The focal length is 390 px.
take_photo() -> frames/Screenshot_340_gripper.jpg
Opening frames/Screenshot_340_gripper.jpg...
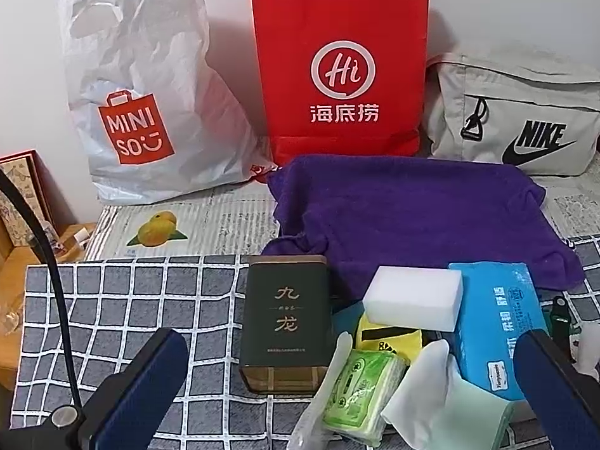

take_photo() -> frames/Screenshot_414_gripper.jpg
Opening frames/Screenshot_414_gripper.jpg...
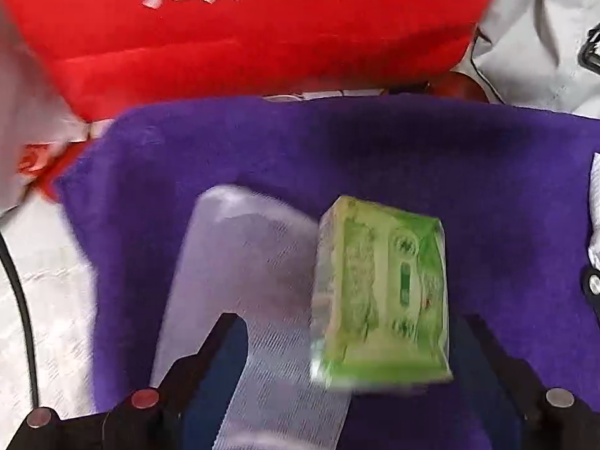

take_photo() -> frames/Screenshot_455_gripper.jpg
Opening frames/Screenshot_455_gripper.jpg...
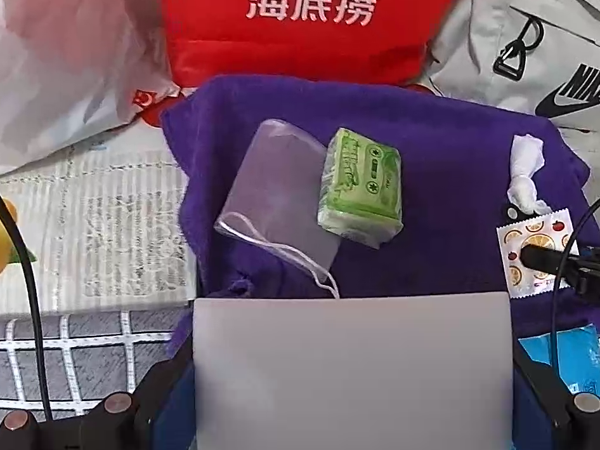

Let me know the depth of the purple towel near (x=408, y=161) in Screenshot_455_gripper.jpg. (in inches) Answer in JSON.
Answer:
{"estimate_in": 12.8}
